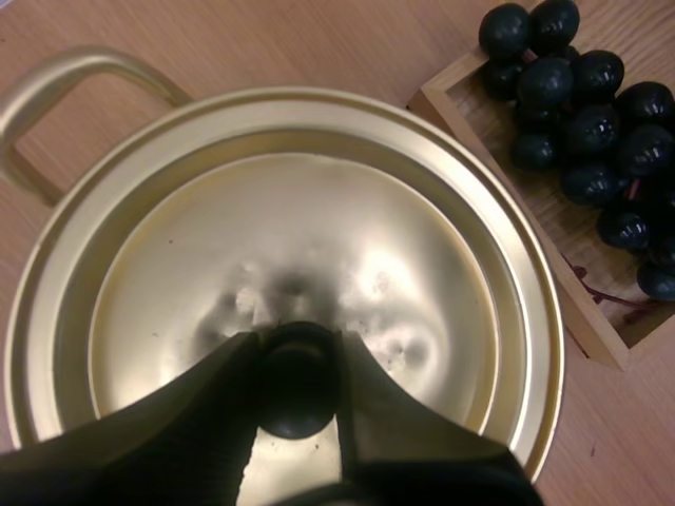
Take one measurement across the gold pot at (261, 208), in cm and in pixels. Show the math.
Physical span ≈ 15.7 cm
Opposite edges: (36, 245), (551, 279)
Apparent span = √((551 - 36)² + (279 - 245)²) = 516 px
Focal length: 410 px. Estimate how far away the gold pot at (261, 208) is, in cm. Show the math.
Distance = focal length × physical span / apparent span = 410 × 15.7 / 516 = 12.5 cm
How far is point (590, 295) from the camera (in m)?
0.185
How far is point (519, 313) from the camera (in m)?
0.134
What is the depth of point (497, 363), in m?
0.137
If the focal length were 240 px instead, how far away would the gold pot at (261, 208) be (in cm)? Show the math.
Distance = focal length × physical span / apparent span = 240 × 15.7 / 516 = 7.3 cm
